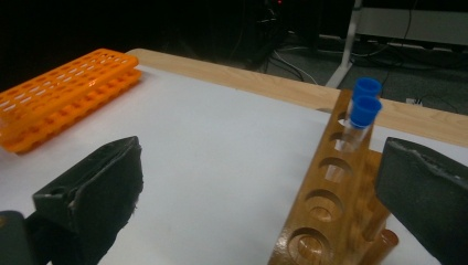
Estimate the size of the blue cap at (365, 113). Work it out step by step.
True size ~ 2.0 cm
Edge pixels: (365, 96), (365, 126)
Size in the image = 126 - 96 = 30 px
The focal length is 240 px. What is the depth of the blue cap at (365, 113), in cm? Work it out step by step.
Depth = focal length * true size / size in the image = 240 * 2.0 / 30 = 16.0 cm
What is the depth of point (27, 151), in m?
0.35
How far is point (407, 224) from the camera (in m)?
0.07
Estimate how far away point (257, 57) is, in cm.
171.2
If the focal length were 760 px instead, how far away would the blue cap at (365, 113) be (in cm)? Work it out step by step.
Depth = focal length * true size / size in the image = 760 * 2.0 / 30 = 50.7 cm
